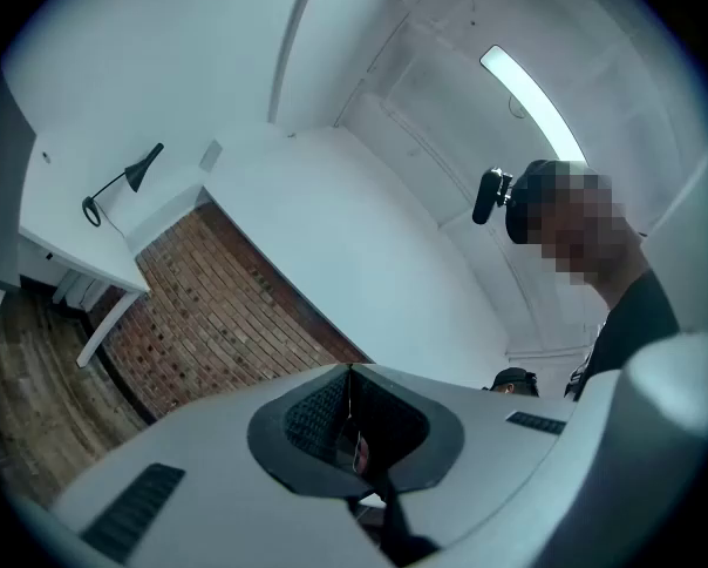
Which has the larger depth value, the point at (x=385, y=146) or the point at (x=491, y=266)?
A. the point at (x=385, y=146) B. the point at (x=491, y=266)
=> B
Which is further into the scene, the point at (x=498, y=281) or the point at (x=449, y=140)?
A. the point at (x=449, y=140) B. the point at (x=498, y=281)
=> B
Tell me the distance between the camera and the point at (x=426, y=181).
A. 6.97 m B. 1.56 m C. 3.30 m
=> B
